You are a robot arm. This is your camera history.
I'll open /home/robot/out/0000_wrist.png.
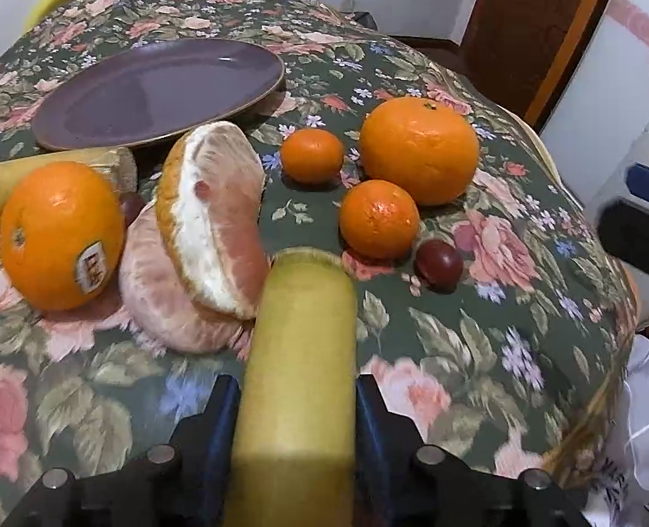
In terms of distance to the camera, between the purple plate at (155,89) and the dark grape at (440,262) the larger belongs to the purple plate.
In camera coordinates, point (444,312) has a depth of 150 mm.
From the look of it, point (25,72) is 256 mm from the camera.
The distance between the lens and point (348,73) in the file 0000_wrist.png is 289 mm.
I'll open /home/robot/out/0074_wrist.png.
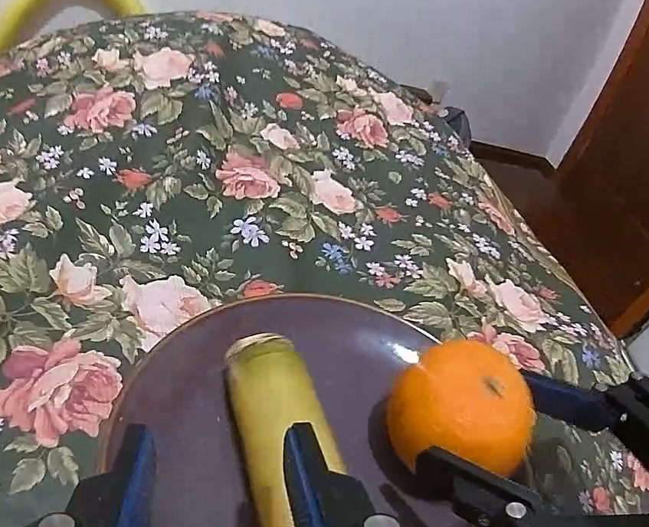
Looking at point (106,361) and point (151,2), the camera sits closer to point (106,361).
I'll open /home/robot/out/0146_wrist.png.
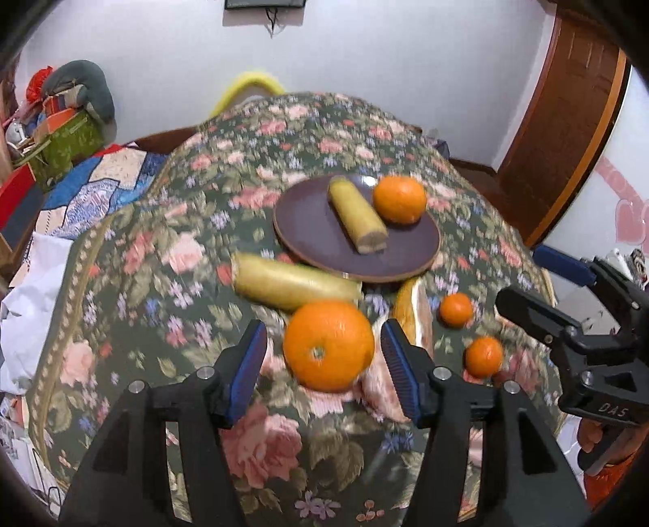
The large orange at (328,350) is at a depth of 145 mm.
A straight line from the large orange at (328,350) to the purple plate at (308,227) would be 157 mm long.
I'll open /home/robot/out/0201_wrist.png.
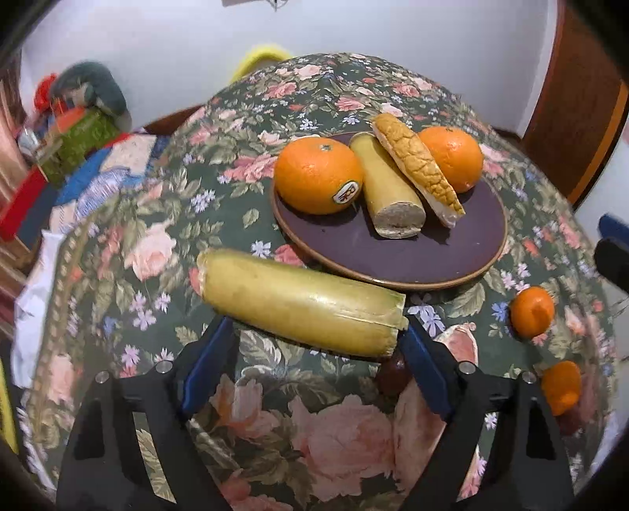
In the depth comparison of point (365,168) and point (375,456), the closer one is point (375,456).
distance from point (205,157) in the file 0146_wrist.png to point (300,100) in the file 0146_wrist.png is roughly 278 mm
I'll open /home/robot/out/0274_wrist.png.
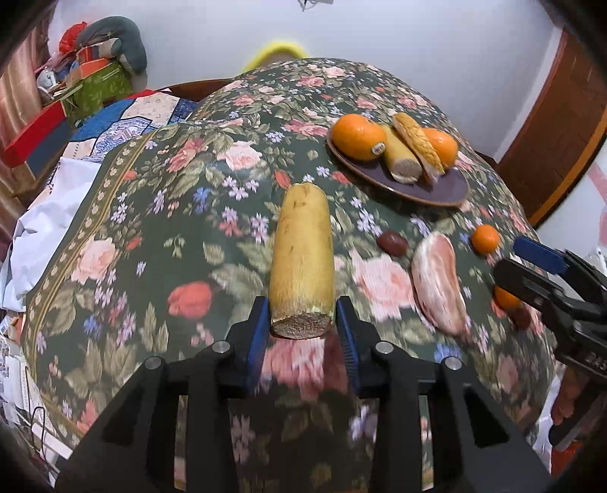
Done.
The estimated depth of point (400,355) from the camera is 70 mm.
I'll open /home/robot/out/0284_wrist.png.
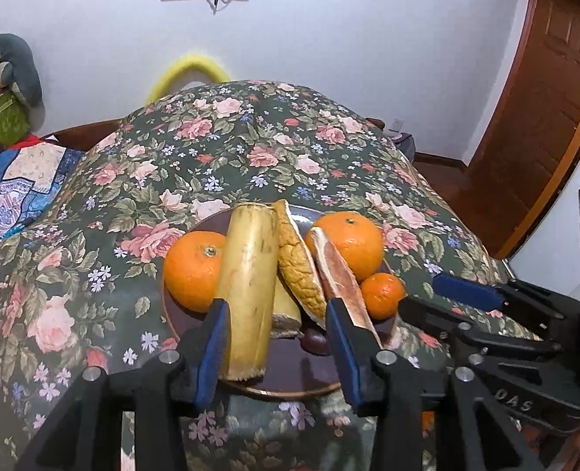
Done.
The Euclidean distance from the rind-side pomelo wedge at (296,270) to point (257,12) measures 1319 mm.
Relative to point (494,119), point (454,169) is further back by 468 mm.
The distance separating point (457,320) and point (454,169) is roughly 2361 mm.
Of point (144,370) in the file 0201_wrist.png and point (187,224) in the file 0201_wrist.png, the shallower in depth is point (144,370) in the file 0201_wrist.png.
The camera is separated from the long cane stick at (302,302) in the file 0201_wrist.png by 108 mm.
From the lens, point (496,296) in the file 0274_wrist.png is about 163 mm away.
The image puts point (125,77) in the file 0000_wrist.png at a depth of 248 mm.
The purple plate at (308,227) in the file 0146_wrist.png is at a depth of 270 mm.
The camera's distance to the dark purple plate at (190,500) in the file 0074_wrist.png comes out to 157 mm.
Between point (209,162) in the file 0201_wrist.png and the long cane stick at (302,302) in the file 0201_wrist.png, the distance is 179 mm.
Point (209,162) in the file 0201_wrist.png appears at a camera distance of 208 mm.
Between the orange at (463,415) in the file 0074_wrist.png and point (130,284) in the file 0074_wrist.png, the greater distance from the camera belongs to point (130,284) in the file 0074_wrist.png.
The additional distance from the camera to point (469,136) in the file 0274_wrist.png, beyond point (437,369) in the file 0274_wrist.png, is 1454 mm.
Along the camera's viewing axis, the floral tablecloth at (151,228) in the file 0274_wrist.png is 165 mm out.
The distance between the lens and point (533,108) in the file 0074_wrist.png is 1934 mm.
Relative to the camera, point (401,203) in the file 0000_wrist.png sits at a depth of 156 mm.
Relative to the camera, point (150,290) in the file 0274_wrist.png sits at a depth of 126 mm.
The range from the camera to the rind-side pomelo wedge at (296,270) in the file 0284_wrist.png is 174 mm.
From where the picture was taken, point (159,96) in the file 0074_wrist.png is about 373 mm away.
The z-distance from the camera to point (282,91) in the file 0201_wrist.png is 367 mm.
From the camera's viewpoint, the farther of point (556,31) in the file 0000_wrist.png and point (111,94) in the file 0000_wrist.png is point (556,31) in the file 0000_wrist.png.
